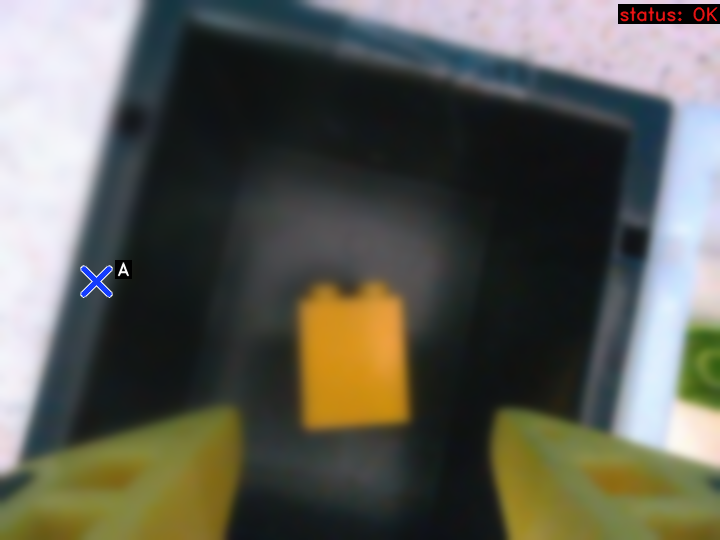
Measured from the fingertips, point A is 63 mm away.
